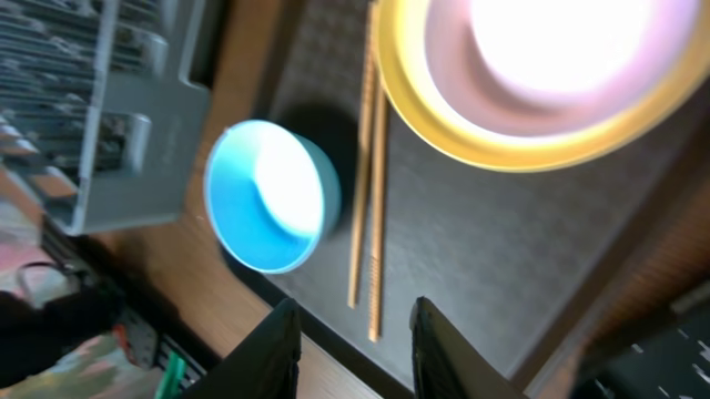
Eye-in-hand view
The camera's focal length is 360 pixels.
the yellow plate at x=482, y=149 left-right relation to gripper = right
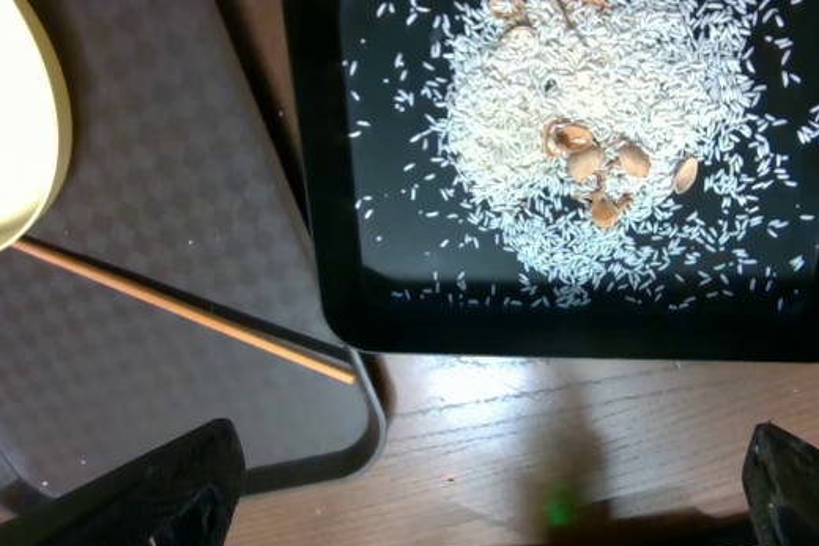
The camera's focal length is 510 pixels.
the pale yellow plate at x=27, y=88 left-right relation to gripper = left
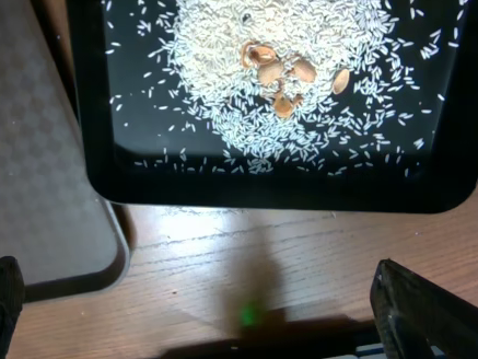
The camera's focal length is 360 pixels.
the black tray at x=469, y=74 left-right relation to gripper = right
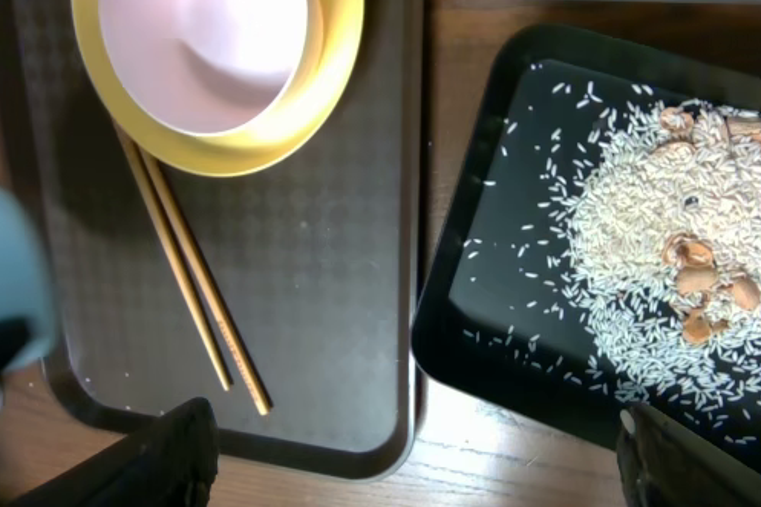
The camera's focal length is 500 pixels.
the yellow plate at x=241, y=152 left-right relation to gripper = left
